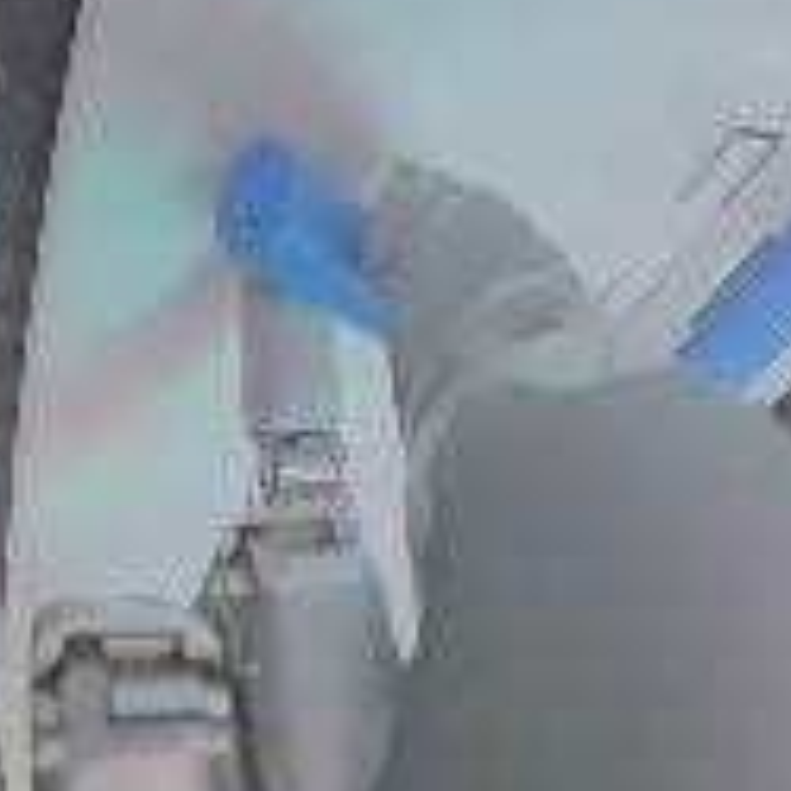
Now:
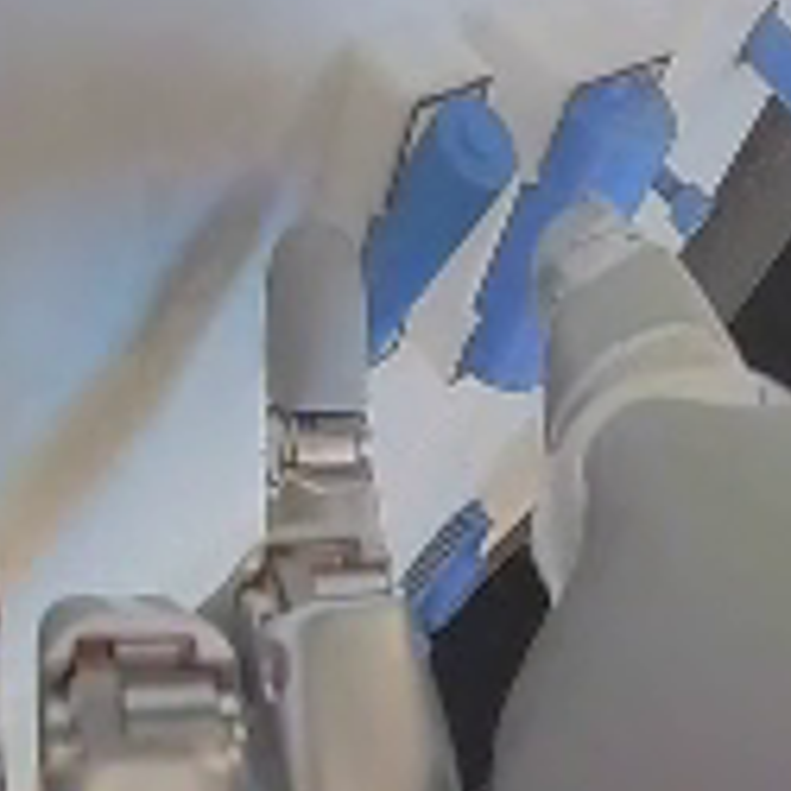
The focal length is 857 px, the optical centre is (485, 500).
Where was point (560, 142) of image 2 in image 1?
out of view
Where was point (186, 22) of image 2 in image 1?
out of view
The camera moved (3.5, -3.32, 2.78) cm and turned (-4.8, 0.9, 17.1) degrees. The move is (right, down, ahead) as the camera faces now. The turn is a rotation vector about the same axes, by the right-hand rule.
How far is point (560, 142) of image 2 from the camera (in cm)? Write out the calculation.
Same point in image 1: out of view, so can't triangulate
Depth ~ 14.9 cm
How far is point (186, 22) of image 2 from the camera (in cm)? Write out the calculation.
Same point in image 1: out of view, so can't triangulate
Depth ~ 9.2 cm
